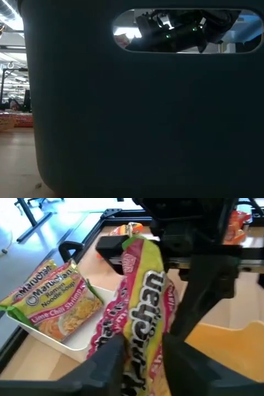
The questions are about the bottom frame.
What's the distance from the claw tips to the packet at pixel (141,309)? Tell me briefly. The Euclidean distance from the gripper fingertips to the packet at pixel (141,309) is 1.7 centimetres.
